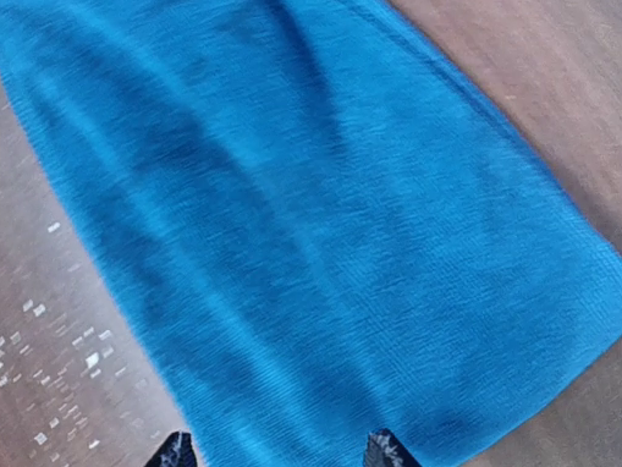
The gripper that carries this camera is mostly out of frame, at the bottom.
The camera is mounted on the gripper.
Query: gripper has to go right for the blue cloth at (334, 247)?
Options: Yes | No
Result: Yes
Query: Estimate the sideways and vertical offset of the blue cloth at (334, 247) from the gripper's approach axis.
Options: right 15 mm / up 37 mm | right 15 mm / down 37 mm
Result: right 15 mm / up 37 mm
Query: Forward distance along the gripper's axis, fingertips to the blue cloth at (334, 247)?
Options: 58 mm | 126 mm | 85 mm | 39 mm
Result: 39 mm
